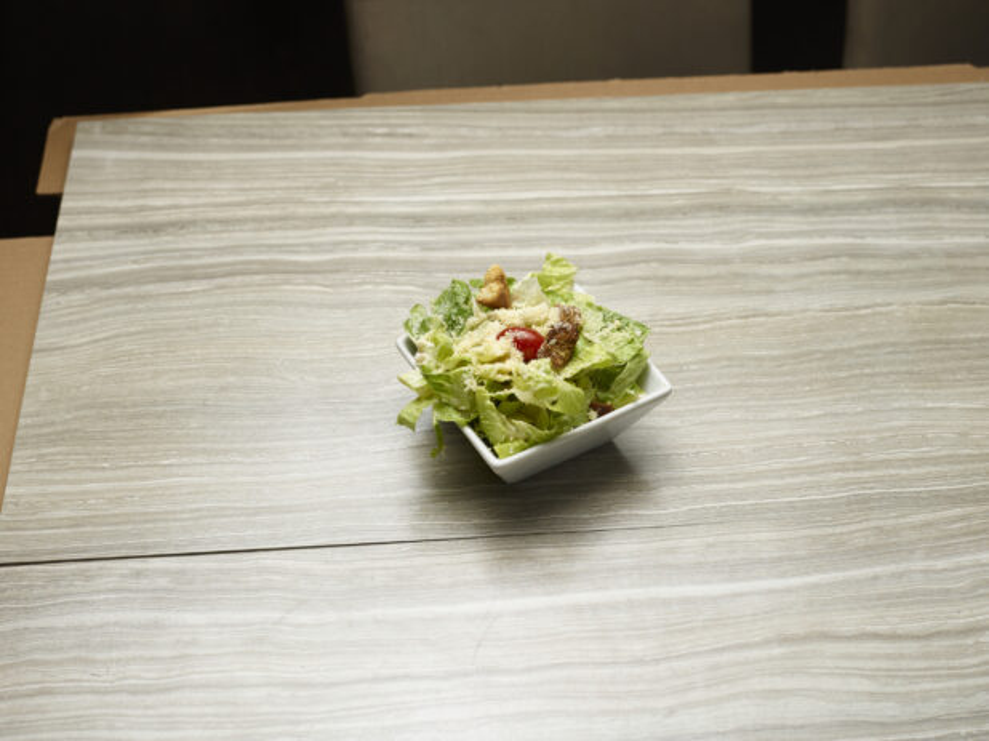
Operator: longest dimension the bowl rim
(in inches)
Robot: 6.5
Operator: longest dimension the golden brown crouton located at x=562, y=336
(in inches)
Robot: 1.5
Operator: Can you measure the bowl rim located at x=565, y=436 to the golden brown crouton located at x=562, y=336? (in inches)
Robot: 2.3
